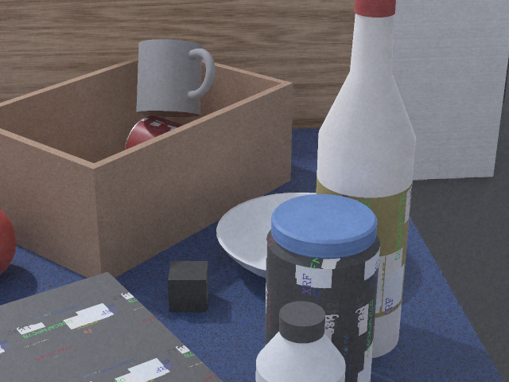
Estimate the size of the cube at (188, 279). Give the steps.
Actual size ≈ 4.6 cm
Endpoints: (188, 261), (188, 312)
Apparent size = 312 - 261 = 51 px
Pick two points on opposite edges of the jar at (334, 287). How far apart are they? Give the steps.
Actual size ≈ 8.1 cm
Endpoints: (265, 282), (376, 290)
Apparent size = √((376 - 265)² + (290 - 282)²) = 111 px
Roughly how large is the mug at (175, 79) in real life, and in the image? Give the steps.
Actual size ≈ 8.5 cm
Endpoints: (174, 116), (177, 39)
Apparent size = √((177 - 174)² + (116 - 39)²) = 77 px
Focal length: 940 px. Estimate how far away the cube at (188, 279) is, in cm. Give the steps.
Depth = focal length · actual size / apparent size = 940 · 4.6 / 51 = 84.8 cm
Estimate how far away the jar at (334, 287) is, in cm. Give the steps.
Depth = focal length · actual size / apparent size = 940 · 8.1 / 111 = 68.6 cm
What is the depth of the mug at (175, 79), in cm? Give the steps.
Depth = focal length · actual size / apparent size = 940 · 8.5 / 77 = 103.8 cm
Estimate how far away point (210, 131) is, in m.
0.95
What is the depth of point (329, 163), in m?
0.72
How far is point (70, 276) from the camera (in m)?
0.90
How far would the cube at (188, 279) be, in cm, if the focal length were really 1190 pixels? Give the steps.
Depth = focal length · actual size / apparent size = 1190 · 4.6 / 51 = 107.3 cm
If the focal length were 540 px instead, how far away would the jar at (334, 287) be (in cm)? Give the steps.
Depth = focal length · actual size / apparent size = 540 · 8.1 / 111 = 39.4 cm
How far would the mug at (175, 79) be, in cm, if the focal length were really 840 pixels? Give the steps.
Depth = focal length · actual size / apparent size = 840 · 8.5 / 77 = 92.7 cm
